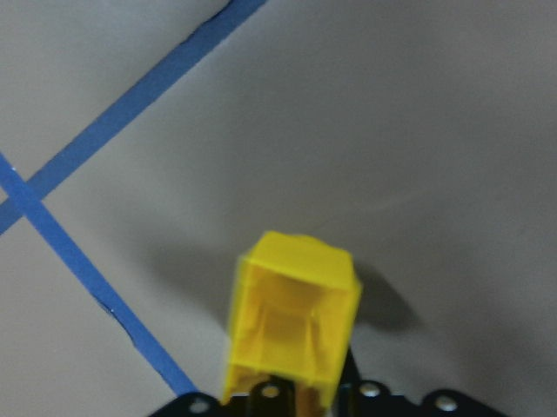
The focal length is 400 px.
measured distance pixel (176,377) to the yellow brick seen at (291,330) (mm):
67
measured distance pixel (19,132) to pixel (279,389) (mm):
151
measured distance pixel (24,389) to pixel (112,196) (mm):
106
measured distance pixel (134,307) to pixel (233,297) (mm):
46
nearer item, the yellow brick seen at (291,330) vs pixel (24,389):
yellow brick seen at (291,330)
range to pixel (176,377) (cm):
18.7
